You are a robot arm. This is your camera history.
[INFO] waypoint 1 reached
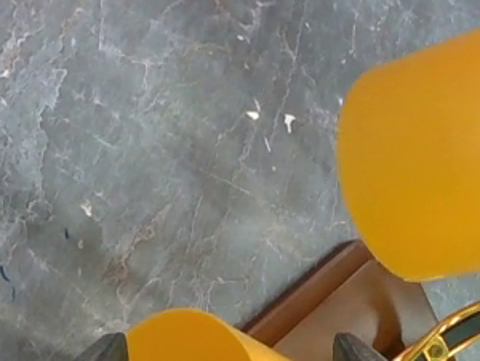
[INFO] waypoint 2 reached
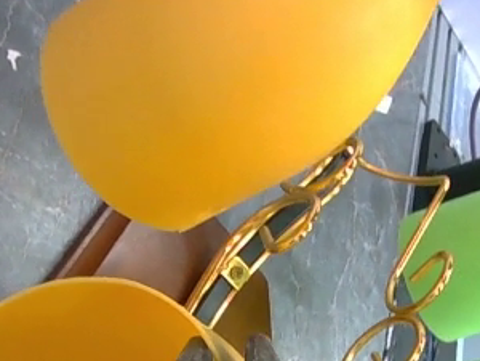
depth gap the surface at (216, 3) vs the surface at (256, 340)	2.7 cm
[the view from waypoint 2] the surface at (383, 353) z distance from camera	49.1 cm
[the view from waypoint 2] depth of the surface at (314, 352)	42.5 cm
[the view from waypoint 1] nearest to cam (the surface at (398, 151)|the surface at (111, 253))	the surface at (398, 151)
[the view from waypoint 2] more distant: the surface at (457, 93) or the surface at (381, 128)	the surface at (457, 93)
